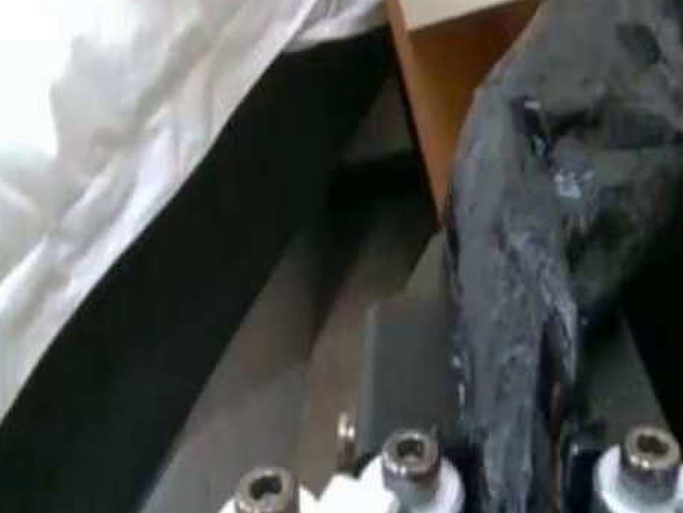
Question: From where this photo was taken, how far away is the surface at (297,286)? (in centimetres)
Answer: Approx. 87.7 centimetres.

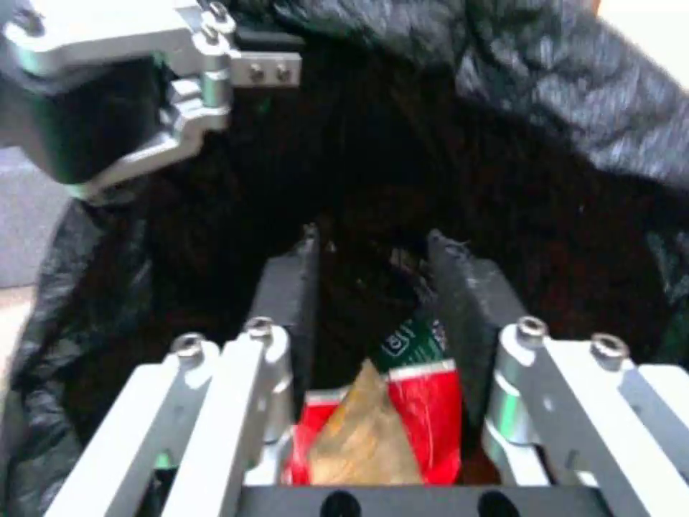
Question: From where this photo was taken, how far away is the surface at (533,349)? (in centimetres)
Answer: Approx. 7.9 centimetres.

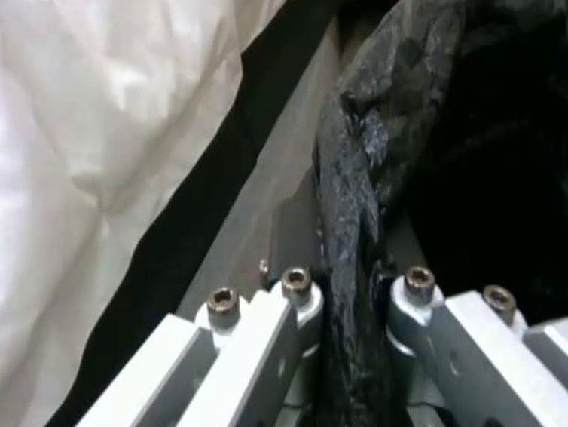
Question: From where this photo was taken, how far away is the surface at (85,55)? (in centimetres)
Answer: Approx. 27.1 centimetres.

